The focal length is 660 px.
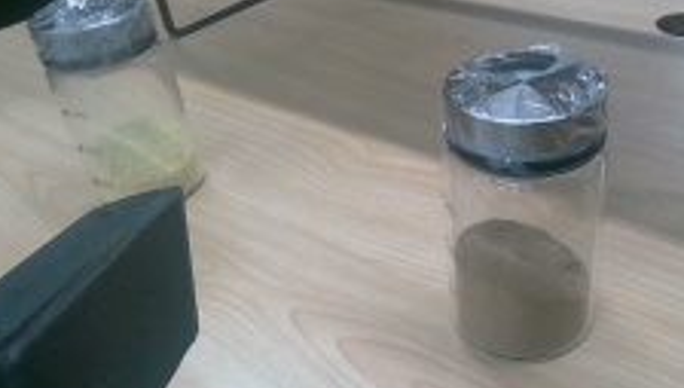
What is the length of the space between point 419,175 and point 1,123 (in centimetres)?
33.4

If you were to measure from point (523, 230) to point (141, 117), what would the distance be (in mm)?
226

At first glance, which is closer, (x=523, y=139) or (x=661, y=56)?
(x=523, y=139)

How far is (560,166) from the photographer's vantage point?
0.693 feet

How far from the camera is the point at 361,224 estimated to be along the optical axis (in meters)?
0.378

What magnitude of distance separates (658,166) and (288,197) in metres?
0.224

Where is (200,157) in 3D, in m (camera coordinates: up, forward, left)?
(0.025, 0.465, 0.094)

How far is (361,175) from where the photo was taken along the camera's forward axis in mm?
420

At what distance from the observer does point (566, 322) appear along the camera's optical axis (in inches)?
10.16

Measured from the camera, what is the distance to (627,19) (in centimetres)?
55.6

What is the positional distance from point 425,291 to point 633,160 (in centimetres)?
16.2

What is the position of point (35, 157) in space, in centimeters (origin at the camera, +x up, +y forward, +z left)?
(2.6, 49.6, 21.2)

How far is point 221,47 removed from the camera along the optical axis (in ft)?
2.042

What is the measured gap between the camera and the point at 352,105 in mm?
500

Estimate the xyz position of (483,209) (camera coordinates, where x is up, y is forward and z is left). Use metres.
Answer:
(-0.005, 0.231, -0.051)

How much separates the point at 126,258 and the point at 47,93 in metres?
0.550

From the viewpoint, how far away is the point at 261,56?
593mm

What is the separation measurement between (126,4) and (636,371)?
0.983ft

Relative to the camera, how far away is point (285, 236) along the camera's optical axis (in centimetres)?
38.1

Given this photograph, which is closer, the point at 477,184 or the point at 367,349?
the point at 477,184

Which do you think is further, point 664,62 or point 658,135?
point 664,62

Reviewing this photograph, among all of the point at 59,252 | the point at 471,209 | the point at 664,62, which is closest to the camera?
the point at 59,252

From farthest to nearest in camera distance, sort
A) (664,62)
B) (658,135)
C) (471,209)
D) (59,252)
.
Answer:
(664,62)
(658,135)
(471,209)
(59,252)
